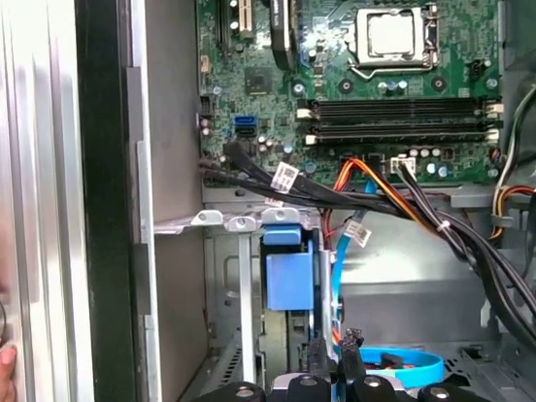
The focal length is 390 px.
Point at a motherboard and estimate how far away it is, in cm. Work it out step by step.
Position in the image: (330, 64)
Endpoints: (200, 75), (499, 75)
Size in pixels = 499 − 200 = 299 px
Actual size ≈ 24.4 cm
Distance = focal length × actual size ÷ size in pixels = 390 × 24.4 ÷ 299 = 31.8 cm
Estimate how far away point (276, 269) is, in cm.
17.7
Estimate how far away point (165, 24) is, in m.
0.249
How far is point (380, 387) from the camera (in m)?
0.109
